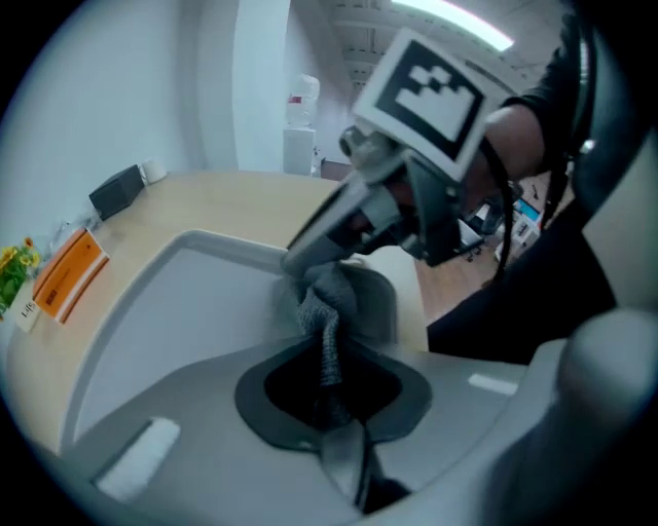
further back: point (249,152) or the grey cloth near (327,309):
point (249,152)
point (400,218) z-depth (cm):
9.8
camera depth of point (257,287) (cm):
13.6
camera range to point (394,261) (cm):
20.2
